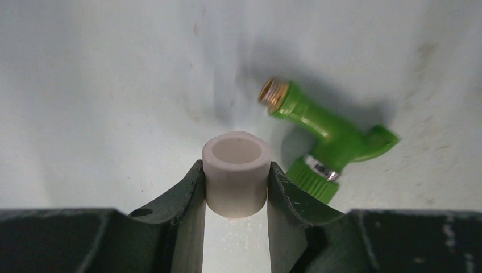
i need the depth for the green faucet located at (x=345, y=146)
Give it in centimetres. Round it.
17 centimetres
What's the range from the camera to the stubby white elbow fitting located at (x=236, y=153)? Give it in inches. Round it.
5 inches
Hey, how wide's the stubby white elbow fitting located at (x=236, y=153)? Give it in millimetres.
30 millimetres
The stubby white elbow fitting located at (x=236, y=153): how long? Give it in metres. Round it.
0.05 metres
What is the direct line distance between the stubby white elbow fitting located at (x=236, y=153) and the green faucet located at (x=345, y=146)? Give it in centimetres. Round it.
9 centimetres
